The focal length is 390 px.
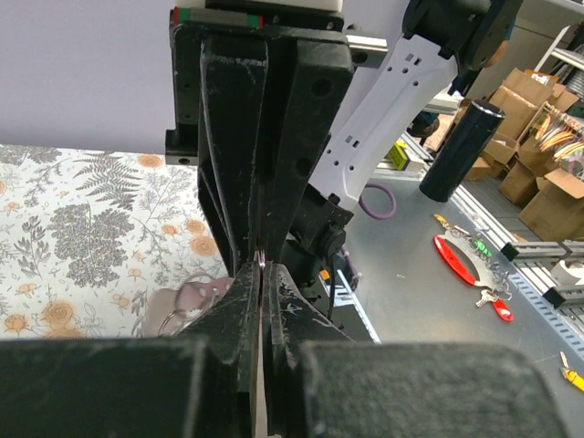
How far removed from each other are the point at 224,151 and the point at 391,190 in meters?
0.730

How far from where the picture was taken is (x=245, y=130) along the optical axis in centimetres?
14.0

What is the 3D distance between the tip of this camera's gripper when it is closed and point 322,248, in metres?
0.316

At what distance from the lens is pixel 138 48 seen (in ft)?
1.940

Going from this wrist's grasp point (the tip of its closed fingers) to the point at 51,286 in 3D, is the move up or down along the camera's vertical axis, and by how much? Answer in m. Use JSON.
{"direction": "down", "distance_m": 0.056}

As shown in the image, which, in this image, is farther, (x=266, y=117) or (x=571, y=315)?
(x=571, y=315)

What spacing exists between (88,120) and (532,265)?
85.4cm

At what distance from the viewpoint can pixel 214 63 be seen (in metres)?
0.123

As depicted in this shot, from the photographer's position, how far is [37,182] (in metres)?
0.544

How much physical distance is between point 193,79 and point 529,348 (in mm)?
640

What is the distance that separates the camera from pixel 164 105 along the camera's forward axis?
26.16 inches

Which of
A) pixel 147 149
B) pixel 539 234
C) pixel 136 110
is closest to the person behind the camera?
pixel 136 110

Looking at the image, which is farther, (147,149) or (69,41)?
(147,149)

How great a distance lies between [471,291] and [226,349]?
26.21 inches

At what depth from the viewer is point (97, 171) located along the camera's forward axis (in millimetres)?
603

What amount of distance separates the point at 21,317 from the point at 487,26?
21.71 inches

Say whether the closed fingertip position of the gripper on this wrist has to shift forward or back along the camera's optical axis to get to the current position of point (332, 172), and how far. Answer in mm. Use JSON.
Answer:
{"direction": "forward", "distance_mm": 296}

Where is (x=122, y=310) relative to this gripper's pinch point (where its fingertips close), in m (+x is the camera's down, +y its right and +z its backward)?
(0.084, -0.182, -0.284)

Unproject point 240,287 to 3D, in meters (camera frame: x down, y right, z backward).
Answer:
(0.020, -0.015, -0.111)

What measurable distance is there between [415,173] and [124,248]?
26.89 inches

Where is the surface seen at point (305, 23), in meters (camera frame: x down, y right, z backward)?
(-0.070, 0.005, -0.140)

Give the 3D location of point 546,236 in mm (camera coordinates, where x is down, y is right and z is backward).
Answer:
(121, 1724, -2736)

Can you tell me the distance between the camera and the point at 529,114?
3.293 meters

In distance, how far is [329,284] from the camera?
559mm

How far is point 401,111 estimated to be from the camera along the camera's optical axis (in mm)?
431

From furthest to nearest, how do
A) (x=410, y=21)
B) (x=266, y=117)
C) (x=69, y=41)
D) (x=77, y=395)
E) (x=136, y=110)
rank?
(x=136, y=110), (x=69, y=41), (x=410, y=21), (x=266, y=117), (x=77, y=395)
